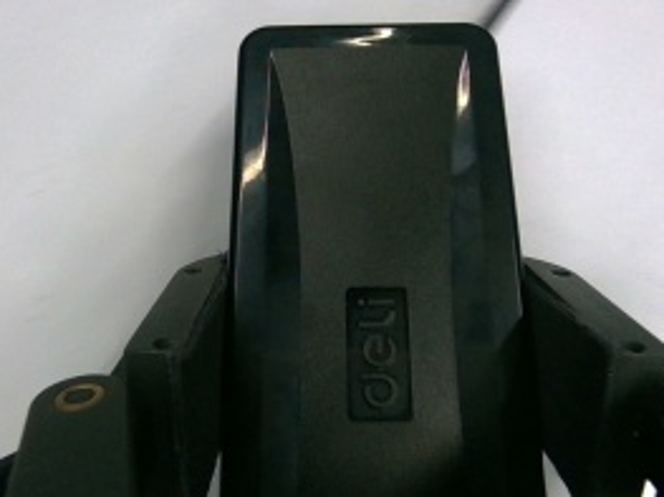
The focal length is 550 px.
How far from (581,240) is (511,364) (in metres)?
0.057

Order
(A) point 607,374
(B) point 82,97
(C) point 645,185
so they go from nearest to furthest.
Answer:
1. (A) point 607,374
2. (C) point 645,185
3. (B) point 82,97

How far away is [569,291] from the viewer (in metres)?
0.080

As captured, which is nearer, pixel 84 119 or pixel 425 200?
pixel 425 200

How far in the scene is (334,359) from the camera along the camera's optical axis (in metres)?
0.075

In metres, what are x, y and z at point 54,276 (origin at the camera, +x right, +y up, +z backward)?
(-0.067, -0.007, -0.131)

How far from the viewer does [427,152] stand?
86 millimetres

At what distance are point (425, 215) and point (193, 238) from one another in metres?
0.068

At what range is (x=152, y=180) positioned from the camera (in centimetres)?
13.7

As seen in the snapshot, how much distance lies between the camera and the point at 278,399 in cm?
7.4

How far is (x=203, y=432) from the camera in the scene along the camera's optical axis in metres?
0.071

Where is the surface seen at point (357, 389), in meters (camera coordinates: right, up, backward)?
(0.003, -0.019, -0.074)

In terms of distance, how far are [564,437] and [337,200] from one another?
0.149 ft

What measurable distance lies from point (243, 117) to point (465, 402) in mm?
55

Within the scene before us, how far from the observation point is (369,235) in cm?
8.1

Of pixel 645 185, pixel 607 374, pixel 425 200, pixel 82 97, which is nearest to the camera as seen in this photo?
pixel 607 374

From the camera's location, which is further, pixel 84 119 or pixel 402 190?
pixel 84 119

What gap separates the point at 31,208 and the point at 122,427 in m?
0.101

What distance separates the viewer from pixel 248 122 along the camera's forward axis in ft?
0.290

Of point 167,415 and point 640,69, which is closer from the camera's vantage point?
point 167,415

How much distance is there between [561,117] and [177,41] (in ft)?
0.331

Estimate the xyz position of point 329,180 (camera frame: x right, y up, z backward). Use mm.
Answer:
(0, 10, -84)

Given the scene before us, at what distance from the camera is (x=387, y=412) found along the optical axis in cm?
7.3
